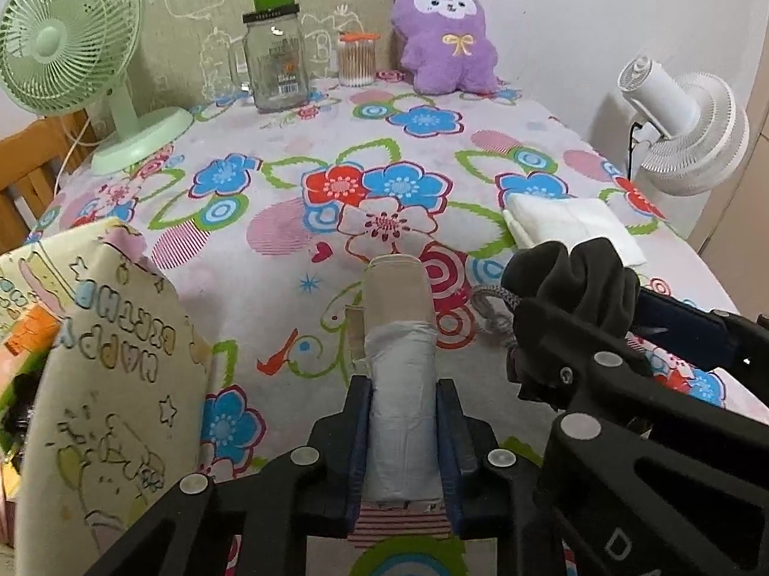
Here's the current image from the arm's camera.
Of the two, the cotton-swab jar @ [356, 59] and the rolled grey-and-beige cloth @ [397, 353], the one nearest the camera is the rolled grey-and-beige cloth.
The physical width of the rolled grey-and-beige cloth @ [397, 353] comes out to 2.1 centimetres.
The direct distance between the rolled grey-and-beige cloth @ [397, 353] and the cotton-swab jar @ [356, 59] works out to 47.3 centimetres.
